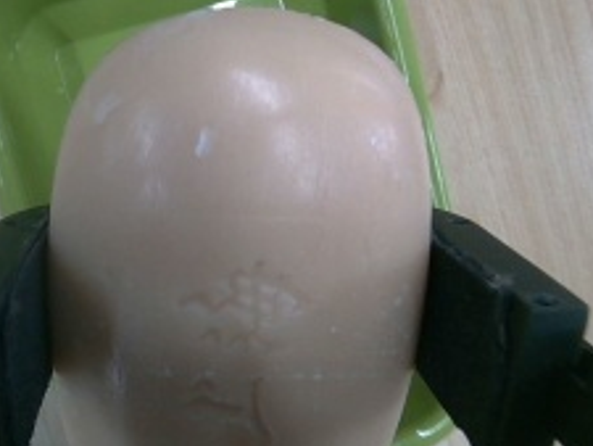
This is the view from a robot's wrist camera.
What is the true 3D distance from the point at (293, 217) to the green dish at (22, 32) (cm)? Tell me briefly.
=> Estimated: 8.4 cm.
At what distance from the camera does the green dish at (22, 32) appear (cm)? Answer in a sentence.
=> Its depth is about 11.8 cm.
Determine whether the point at (293, 217) is located at a distance greater than 14 cm from the camera. Answer yes or no.
=> no
Say the depth of the point at (349, 386). Measure in cm. Answer in a sentence.
=> It's 8.4 cm away.
depth of the point at (112, 365)
Measure in cm. Tell me briefly.
=> Maybe 7.8 cm.
In this picture, how far from the camera is the point at (83, 170) (cm)? Tell me briefly.
=> Somewhere near 7.6 cm.
distance from camera to the point at (212, 32) (cm)? Tell me briefly.
=> Looks like 7.7 cm.
Estimate the distance from the camera to the point at (283, 278). Measure in cm. Tell me briefly.
=> 7.6 cm, roughly.
